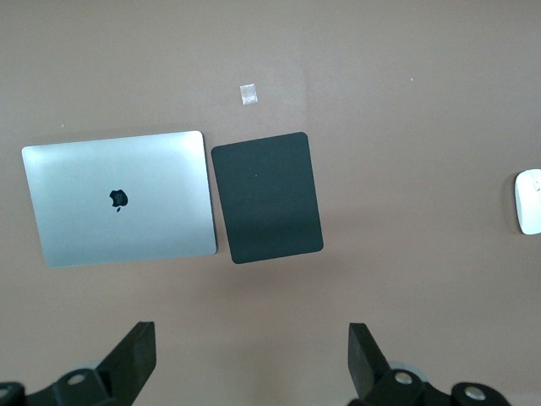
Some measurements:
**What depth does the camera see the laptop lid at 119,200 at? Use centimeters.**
55.3cm, roughly.

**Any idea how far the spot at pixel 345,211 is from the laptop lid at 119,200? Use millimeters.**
Somewhere around 385mm.

